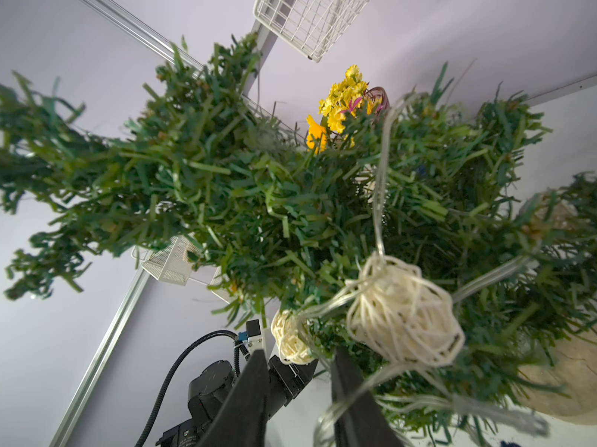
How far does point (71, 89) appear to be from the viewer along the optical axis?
566mm

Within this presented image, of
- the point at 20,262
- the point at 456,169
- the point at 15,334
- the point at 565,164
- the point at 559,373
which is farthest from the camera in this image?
the point at 15,334

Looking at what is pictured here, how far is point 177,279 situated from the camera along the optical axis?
0.536 m

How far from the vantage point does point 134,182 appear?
3.33 inches

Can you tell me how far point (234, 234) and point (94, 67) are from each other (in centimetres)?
75.2

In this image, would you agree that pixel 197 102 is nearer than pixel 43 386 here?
Yes

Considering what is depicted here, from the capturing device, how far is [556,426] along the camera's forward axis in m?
0.237

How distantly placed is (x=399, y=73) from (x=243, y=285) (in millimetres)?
505

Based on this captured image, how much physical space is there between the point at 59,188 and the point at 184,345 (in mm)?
697

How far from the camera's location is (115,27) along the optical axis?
599 millimetres

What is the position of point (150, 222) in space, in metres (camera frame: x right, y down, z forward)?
(-0.054, 0.000, 0.091)

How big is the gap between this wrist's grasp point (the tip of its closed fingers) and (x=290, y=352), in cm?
6.5

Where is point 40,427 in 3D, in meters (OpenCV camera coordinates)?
(-0.567, 0.418, 0.553)

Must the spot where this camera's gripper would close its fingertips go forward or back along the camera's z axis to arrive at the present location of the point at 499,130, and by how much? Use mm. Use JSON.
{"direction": "forward", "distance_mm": 42}

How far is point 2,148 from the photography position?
0.246 feet

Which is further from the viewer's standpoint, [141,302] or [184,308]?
[184,308]

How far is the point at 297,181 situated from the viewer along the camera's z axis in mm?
92

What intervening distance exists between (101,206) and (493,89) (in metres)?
0.549

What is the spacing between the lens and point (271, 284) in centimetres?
9.9

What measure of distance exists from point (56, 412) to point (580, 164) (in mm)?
1027

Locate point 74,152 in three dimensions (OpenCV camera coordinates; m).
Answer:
(-0.067, -0.020, 0.074)

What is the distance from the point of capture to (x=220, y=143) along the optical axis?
0.088 meters

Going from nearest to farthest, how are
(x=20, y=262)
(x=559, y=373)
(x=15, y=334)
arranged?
(x=20, y=262), (x=559, y=373), (x=15, y=334)

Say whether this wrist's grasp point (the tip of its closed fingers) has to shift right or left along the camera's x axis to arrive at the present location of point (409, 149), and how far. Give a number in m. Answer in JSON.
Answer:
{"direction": "right", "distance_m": 0.047}

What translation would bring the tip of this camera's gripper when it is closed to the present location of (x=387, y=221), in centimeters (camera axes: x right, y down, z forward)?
(4.2, -5.0, 2.4)

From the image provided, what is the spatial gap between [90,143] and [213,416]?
0.430 metres
